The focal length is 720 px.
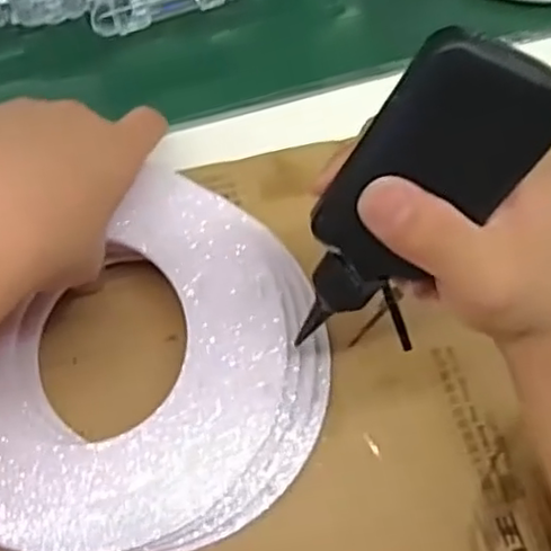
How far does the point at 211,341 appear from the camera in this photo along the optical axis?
1.130 feet

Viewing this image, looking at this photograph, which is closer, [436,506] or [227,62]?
[436,506]

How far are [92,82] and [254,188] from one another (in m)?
0.160

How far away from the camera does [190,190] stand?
1.216 feet

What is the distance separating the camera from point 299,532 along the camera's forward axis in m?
0.366

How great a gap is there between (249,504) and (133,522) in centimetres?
5.9

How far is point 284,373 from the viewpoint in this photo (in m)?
0.346

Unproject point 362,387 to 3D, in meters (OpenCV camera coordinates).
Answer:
(0.043, 0.058, 0.390)

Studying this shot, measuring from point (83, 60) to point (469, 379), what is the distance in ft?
1.038

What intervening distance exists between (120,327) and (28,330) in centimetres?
5.0

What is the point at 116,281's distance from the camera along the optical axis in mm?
390

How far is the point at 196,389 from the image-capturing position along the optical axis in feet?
1.102

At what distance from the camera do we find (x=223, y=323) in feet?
1.144

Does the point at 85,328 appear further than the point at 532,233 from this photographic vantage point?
Yes

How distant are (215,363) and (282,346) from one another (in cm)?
3.3

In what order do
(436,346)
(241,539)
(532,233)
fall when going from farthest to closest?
1. (436,346)
2. (241,539)
3. (532,233)

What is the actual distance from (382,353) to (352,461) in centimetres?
6.0

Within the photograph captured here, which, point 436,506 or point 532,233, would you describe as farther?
point 436,506

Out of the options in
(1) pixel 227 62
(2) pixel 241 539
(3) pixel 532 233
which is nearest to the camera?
(3) pixel 532 233

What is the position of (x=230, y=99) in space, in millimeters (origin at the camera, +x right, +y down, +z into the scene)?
(-37, -134, 547)

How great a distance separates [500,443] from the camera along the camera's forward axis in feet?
1.275

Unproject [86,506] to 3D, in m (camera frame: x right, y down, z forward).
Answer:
(-0.085, 0.103, 0.311)

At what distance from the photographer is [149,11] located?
0.429m
